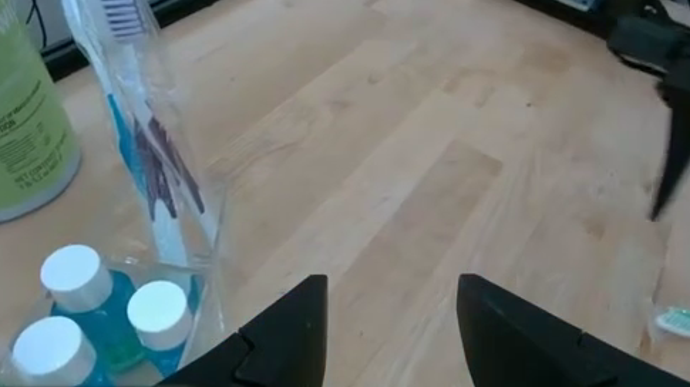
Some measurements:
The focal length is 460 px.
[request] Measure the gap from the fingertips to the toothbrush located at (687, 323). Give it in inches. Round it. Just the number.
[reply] 12
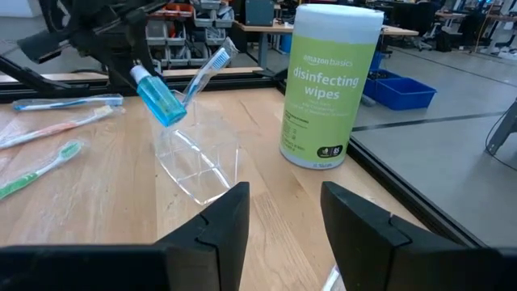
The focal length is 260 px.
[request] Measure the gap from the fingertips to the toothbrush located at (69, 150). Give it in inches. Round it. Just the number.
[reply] 15
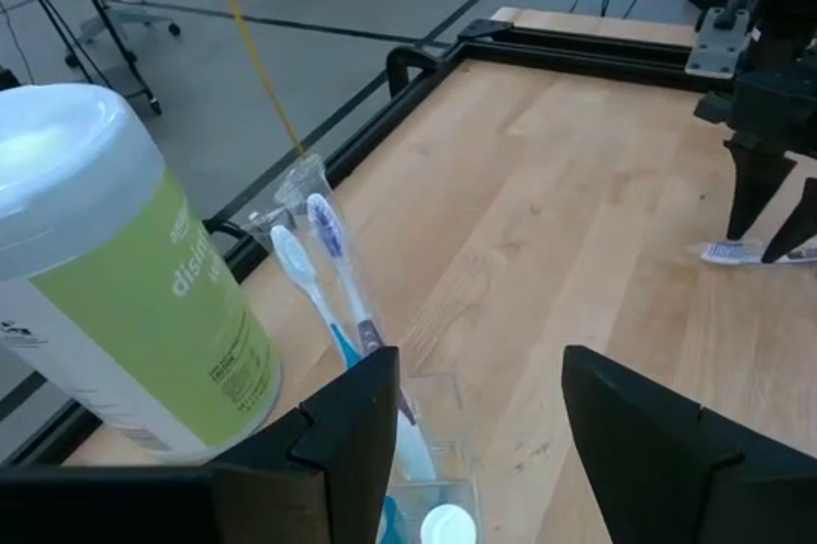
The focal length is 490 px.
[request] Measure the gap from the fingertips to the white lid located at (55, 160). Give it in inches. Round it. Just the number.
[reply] 7
